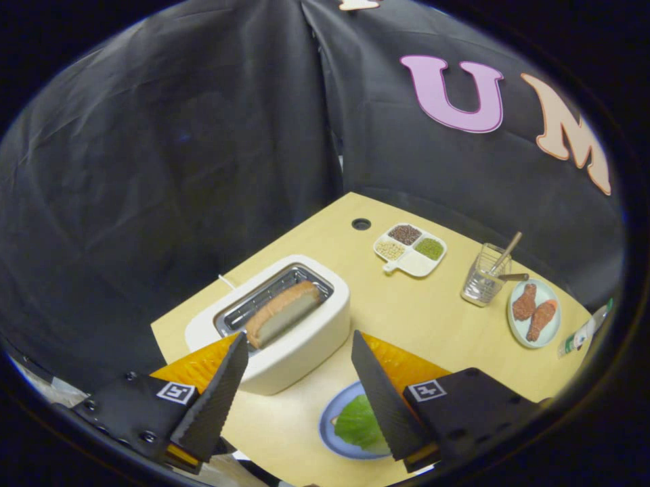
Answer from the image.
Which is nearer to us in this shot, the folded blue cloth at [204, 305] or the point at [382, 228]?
I can't see the folded blue cloth here.

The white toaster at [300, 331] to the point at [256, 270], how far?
Approximately 14.1 inches.

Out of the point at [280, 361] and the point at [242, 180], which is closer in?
The point at [280, 361].

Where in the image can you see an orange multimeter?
I can't answer that: there isn't an orange multimeter in the photo.

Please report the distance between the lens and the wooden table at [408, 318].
Approximately 15.7 inches.

